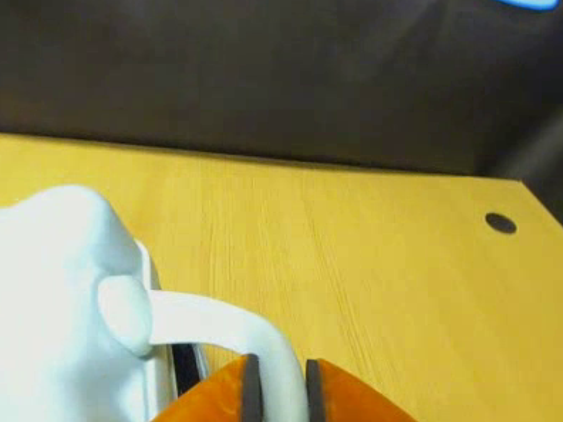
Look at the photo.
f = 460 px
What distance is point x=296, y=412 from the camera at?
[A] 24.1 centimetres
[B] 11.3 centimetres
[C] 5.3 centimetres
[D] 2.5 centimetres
B
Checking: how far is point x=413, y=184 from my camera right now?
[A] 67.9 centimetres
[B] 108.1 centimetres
A
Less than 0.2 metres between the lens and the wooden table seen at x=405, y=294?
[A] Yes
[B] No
B
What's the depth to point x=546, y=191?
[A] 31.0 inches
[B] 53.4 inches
A
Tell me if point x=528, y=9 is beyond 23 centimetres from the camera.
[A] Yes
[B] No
A
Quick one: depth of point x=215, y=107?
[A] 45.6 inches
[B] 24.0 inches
B
